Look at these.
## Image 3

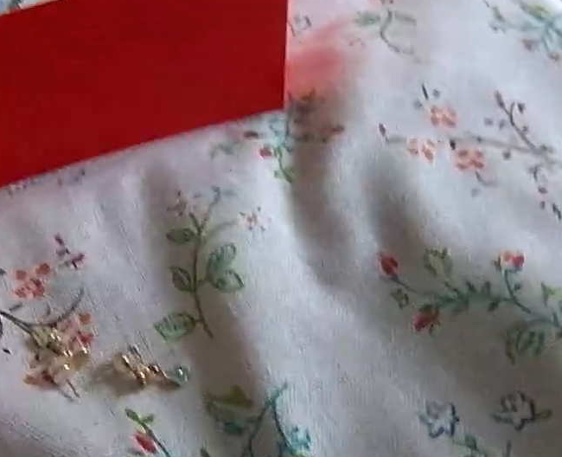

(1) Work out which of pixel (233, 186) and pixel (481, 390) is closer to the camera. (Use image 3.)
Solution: pixel (481, 390)
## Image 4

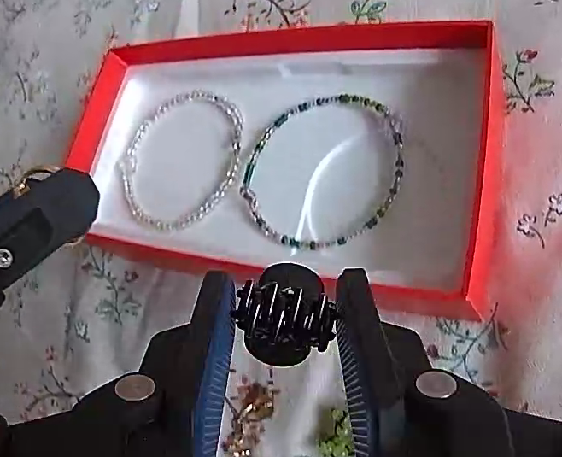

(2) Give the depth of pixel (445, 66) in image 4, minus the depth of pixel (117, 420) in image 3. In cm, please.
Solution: 3.8 centimetres
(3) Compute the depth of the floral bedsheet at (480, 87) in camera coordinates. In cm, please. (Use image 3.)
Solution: 21.3 centimetres
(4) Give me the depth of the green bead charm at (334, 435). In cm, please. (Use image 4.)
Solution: 19.7 centimetres
